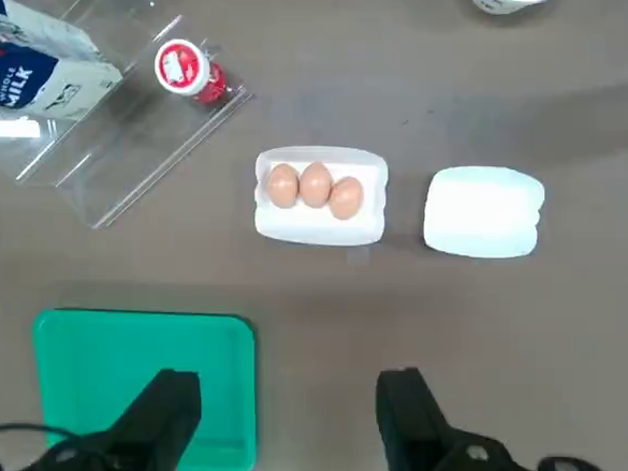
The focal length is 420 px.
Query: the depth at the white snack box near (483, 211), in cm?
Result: 53.8 centimeters
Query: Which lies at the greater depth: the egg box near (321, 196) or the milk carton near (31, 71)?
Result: The egg box
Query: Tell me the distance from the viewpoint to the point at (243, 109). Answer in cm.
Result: 55.8 centimeters
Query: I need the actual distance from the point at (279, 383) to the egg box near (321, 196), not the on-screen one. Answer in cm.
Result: 29.5 centimeters
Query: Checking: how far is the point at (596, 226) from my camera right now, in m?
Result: 0.555 meters
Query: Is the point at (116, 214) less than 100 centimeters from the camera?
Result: Yes
